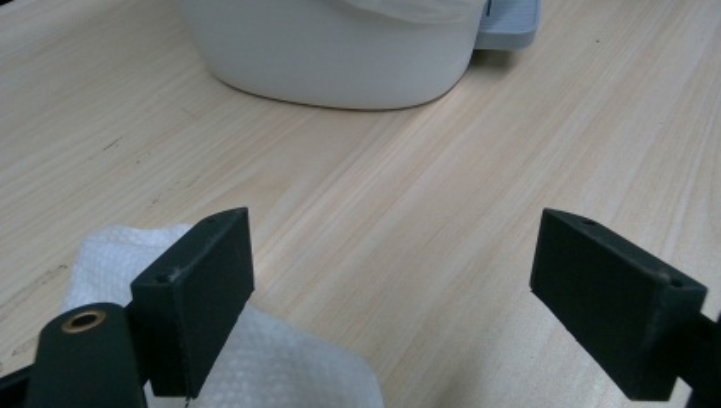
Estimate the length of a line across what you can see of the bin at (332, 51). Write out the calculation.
Real size ~ 15.9 cm
Edges: (201, 55), (470, 55)
Size in the image = 470 - 201 = 269 px
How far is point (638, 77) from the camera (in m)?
0.218
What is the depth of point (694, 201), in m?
0.167
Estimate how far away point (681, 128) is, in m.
0.192
